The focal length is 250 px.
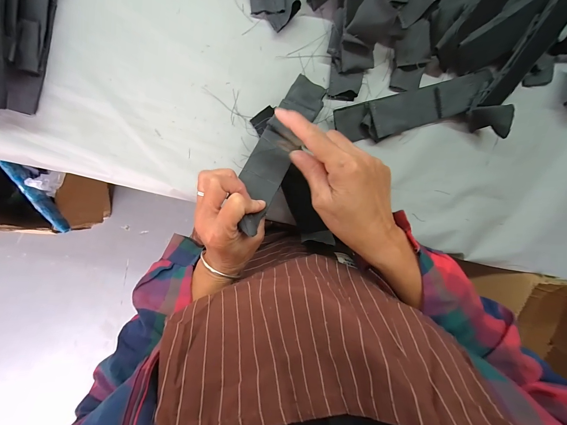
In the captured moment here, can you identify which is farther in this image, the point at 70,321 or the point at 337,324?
the point at 70,321

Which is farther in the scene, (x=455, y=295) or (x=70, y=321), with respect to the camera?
(x=70, y=321)

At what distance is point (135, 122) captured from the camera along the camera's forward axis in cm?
31.6

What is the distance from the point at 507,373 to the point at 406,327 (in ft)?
0.44

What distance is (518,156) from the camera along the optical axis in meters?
0.36

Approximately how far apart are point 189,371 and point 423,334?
0.17m

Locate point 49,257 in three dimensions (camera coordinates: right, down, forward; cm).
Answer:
(-98.9, 18.8, 103.9)

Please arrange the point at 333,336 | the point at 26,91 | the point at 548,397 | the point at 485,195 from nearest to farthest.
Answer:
the point at 333,336, the point at 548,397, the point at 26,91, the point at 485,195

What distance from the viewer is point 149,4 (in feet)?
1.00

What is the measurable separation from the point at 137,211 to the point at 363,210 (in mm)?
1099

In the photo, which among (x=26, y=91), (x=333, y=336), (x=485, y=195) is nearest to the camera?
(x=333, y=336)

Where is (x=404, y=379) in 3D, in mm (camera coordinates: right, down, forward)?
(66, 91, 134)

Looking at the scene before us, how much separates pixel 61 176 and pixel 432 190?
3.156 ft

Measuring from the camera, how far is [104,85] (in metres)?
0.31

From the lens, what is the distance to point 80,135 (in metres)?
0.31

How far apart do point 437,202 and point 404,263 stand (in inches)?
7.61

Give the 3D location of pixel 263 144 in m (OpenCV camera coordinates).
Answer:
(-0.023, -0.078, 0.284)

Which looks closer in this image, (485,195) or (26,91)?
(26,91)

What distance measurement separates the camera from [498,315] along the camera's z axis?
261 millimetres

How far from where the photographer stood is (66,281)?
41.74 inches

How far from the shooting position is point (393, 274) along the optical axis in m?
0.23

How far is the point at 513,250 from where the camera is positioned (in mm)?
369

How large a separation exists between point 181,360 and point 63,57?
383 mm
